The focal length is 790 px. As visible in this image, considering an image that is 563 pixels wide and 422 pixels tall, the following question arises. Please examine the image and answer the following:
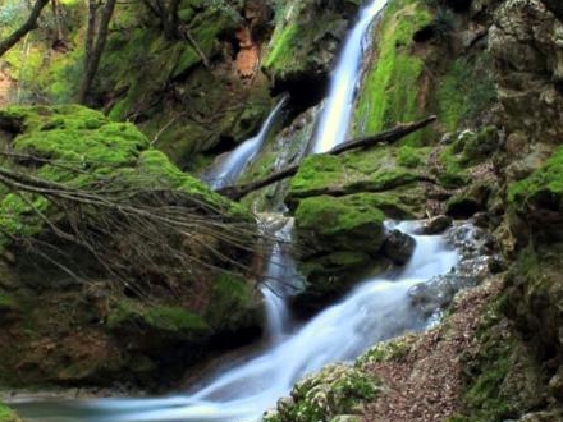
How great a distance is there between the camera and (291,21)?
22408 millimetres

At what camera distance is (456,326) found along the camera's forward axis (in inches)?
285

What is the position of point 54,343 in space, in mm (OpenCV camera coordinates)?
(-3266, 1910, 11521)

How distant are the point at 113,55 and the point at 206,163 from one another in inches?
297

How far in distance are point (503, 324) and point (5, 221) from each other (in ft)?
23.9

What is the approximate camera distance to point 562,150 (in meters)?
5.61

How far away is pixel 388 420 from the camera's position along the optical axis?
6.26 metres

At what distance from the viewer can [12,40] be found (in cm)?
1724

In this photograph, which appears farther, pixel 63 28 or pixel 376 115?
pixel 63 28

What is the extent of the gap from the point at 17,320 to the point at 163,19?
16561 millimetres

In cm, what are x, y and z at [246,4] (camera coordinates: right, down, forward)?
(-115, -680, 2596)

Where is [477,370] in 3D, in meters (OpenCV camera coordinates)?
(1.56, 1.27, 6.18)

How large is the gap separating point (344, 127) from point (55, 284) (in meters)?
8.78

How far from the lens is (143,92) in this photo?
85.8 feet

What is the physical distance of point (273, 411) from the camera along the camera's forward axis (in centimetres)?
786

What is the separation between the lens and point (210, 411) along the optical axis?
34.2ft

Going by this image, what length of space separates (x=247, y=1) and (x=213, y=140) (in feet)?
18.1

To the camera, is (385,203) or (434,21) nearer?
(385,203)

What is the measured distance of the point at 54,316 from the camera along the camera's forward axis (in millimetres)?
11553

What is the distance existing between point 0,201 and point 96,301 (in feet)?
8.12

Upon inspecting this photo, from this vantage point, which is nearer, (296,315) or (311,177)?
(296,315)

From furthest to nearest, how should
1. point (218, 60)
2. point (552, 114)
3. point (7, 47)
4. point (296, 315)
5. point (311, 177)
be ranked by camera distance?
point (218, 60) → point (7, 47) → point (311, 177) → point (296, 315) → point (552, 114)

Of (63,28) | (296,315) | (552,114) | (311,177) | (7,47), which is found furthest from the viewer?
(63,28)
